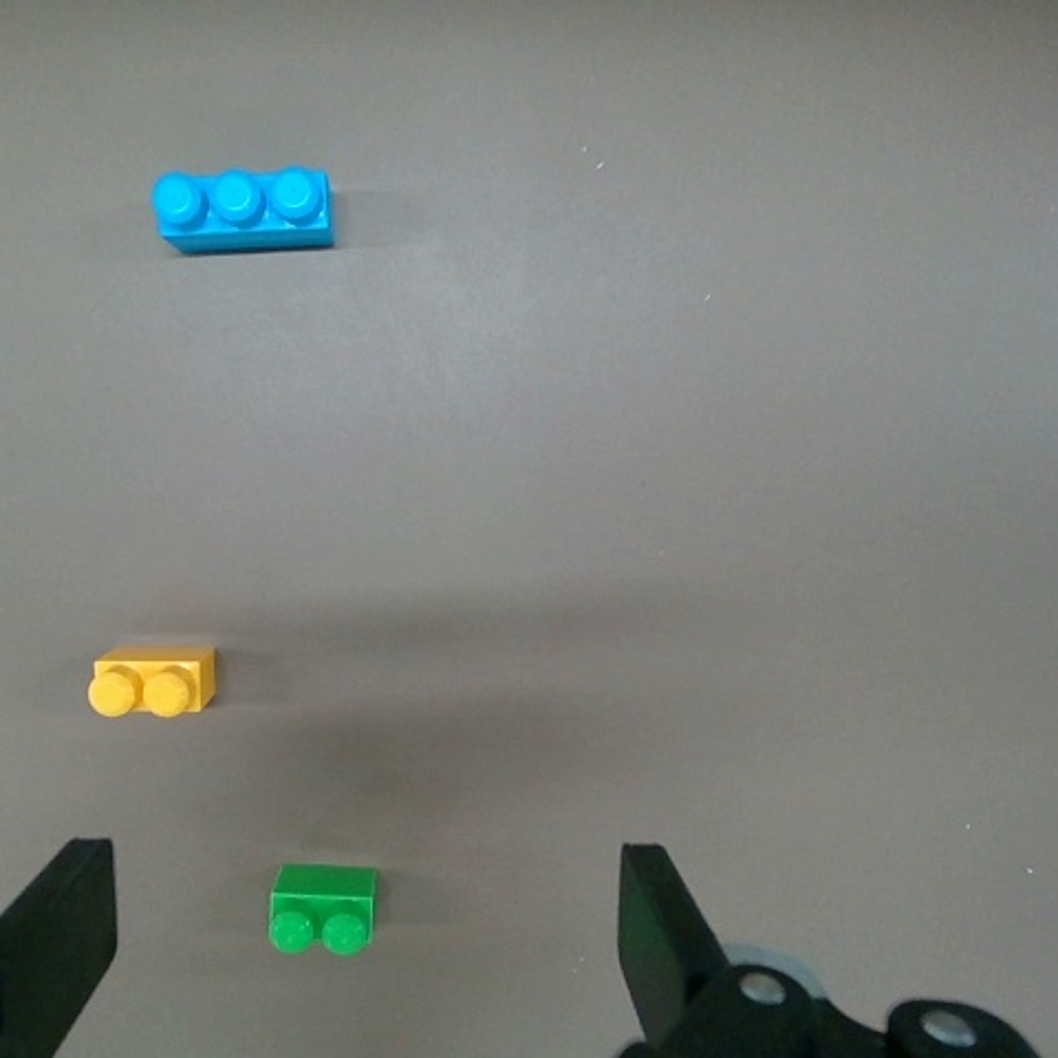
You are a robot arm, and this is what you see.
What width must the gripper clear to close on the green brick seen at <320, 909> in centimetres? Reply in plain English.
Edge to edge, the green brick seen at <320, 909> spans 6.5 cm.
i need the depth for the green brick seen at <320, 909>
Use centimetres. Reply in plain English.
From the lens, the green brick seen at <320, 909> is about 51.6 cm away.
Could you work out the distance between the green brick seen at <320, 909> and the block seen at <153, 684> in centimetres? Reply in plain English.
The block seen at <153, 684> lies at a distance from the green brick seen at <320, 909> of about 17.2 cm.
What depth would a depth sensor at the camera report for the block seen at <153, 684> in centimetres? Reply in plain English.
The camera sees the block seen at <153, 684> at a depth of 48.1 cm.
